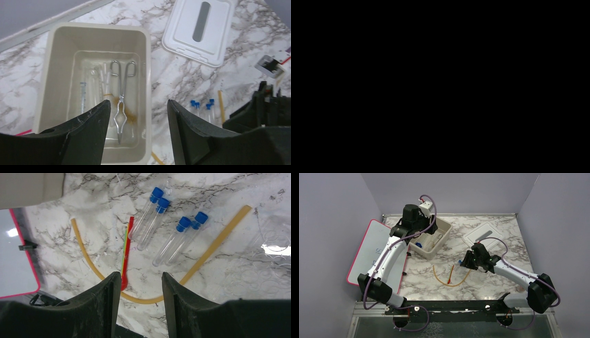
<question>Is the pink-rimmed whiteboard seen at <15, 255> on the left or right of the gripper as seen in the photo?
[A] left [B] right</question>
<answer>[A]</answer>
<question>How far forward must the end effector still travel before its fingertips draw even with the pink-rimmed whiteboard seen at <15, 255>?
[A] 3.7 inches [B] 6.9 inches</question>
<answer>[B]</answer>
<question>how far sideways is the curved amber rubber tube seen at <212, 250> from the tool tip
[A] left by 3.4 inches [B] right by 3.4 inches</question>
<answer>[B]</answer>
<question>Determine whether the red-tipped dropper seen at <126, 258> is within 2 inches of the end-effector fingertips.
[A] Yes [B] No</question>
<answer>[B]</answer>
